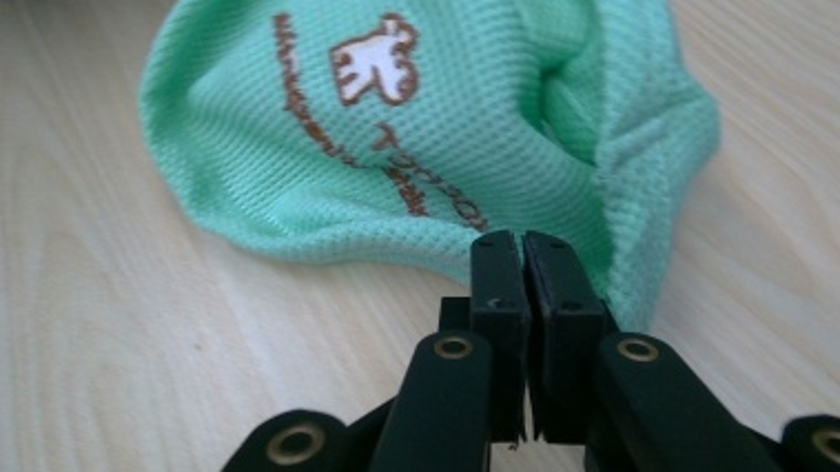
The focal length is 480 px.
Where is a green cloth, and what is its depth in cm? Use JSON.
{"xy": [393, 111], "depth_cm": 11.3}
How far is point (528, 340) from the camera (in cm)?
8.0
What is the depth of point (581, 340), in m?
0.071
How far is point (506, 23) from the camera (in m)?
0.088
